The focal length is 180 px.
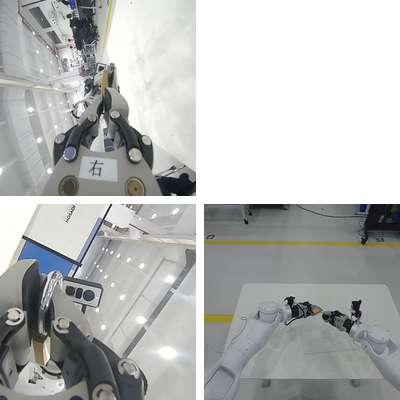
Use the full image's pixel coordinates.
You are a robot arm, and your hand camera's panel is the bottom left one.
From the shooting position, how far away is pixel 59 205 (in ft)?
8.952

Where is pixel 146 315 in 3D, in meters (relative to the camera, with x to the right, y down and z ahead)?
(1.647, 0.437, 7.231)

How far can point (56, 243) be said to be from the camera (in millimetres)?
2948

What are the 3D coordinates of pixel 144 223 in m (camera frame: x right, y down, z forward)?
(1.717, -2.860, 7.061)

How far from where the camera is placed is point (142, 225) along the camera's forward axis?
7.106 metres

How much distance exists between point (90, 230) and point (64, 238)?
43.3 centimetres

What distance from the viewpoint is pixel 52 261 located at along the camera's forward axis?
3.058 m

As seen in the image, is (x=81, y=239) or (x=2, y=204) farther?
(x=81, y=239)

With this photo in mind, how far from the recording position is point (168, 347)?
20.913ft

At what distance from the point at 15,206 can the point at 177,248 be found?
7234 millimetres

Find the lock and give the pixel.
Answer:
[40,349]

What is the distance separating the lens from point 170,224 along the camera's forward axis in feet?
22.061

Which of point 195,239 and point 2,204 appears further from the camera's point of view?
point 195,239

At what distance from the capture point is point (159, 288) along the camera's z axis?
276.59 inches

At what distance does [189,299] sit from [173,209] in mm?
3065

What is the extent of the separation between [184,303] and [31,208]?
6333 millimetres

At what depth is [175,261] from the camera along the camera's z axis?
6.794 m
